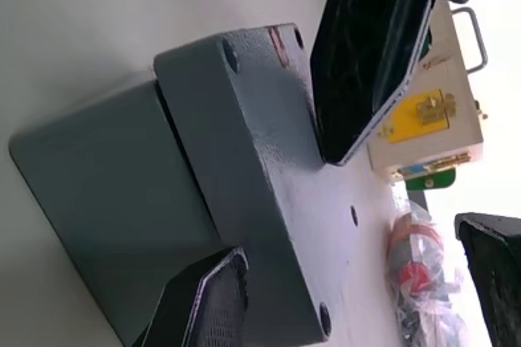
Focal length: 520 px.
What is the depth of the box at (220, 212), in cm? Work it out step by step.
Actual size: about 6.5 cm
Edge pixels: (147, 80), (296, 346)
Apparent size = sqrt((296 - 147)^2 + (346 - 80)^2) = 305 px
Depth = focal length * actual size / apparent size = 520 * 6.5 / 305 = 11.1 cm
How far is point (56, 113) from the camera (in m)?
0.11
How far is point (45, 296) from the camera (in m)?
0.10
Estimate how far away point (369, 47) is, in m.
0.14
